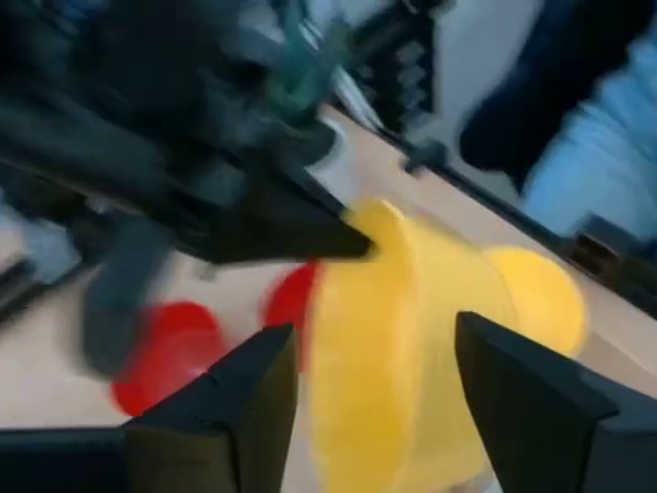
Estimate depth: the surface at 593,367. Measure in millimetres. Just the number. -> 376
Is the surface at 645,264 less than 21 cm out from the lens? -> nope
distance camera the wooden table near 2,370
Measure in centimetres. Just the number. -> 50.4
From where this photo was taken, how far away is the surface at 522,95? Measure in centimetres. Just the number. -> 71.7
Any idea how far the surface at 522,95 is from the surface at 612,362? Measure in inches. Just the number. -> 19.4
